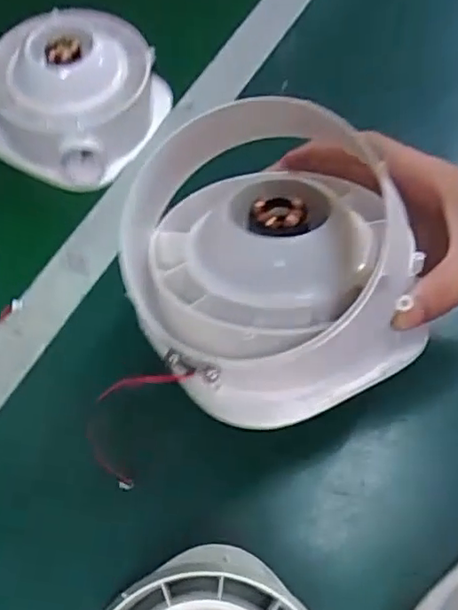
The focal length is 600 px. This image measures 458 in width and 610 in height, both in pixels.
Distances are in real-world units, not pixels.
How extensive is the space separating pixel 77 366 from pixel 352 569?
9.09 inches

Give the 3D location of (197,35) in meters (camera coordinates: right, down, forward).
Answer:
(-0.064, -0.520, 1.235)

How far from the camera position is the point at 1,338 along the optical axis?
1.340 ft

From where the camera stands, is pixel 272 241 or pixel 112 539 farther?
pixel 112 539

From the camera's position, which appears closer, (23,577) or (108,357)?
(23,577)

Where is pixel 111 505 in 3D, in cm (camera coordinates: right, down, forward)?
(-7.7, 13.2, 38.2)

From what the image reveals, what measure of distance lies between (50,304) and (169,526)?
17.5cm

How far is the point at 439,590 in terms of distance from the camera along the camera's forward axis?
286mm

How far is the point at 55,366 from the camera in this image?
15.62 inches

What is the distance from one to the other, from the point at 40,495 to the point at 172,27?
1047 mm

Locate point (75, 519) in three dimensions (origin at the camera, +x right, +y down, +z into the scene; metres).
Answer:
(-0.099, 0.139, 0.376)

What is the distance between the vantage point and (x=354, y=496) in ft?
1.36

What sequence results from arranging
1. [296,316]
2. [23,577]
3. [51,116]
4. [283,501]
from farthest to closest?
[51,116] → [283,501] → [23,577] → [296,316]

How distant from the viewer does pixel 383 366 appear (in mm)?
303

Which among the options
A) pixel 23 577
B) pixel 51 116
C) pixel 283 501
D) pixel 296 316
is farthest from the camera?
pixel 51 116

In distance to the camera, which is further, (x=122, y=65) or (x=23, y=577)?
(x=122, y=65)

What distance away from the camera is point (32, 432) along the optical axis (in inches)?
15.00

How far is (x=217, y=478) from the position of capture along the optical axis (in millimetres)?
404

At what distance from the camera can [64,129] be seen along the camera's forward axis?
0.45 meters

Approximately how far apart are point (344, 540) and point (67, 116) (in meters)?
0.36

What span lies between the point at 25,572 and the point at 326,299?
255 mm

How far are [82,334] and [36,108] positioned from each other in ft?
0.59

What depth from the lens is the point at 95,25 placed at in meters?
0.49
